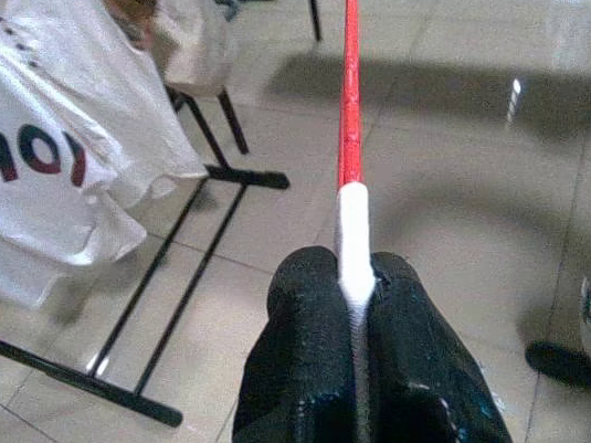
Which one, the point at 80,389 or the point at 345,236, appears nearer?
the point at 345,236

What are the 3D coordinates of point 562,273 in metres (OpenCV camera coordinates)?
(0.588, 0.115, 0.968)

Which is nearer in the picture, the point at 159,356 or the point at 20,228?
the point at 20,228

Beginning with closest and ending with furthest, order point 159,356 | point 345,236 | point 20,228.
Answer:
1. point 345,236
2. point 20,228
3. point 159,356

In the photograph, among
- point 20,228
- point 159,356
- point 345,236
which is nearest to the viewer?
point 345,236

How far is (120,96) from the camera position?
2.810ft

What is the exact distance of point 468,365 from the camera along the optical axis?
65 mm

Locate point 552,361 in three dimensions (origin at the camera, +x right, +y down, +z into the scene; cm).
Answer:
(49.6, 27.1, 84.4)

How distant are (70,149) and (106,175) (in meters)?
0.073

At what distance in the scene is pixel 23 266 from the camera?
81.9 cm

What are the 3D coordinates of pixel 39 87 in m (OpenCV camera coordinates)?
(-0.355, -0.185, 0.635)

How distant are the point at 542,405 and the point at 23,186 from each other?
1.005 metres

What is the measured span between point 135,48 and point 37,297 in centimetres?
50.8

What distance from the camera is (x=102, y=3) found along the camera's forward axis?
29.35 inches

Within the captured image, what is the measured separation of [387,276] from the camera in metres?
0.080

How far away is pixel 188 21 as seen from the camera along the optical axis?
3.017 feet

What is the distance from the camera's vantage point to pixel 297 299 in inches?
2.83

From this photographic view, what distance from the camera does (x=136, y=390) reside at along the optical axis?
3.455 feet

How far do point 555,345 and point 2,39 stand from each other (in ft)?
3.691

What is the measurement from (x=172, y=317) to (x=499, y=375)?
773mm

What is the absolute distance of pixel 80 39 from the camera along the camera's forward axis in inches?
30.34

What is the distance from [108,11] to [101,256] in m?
0.439

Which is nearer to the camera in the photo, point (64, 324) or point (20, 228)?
point (20, 228)
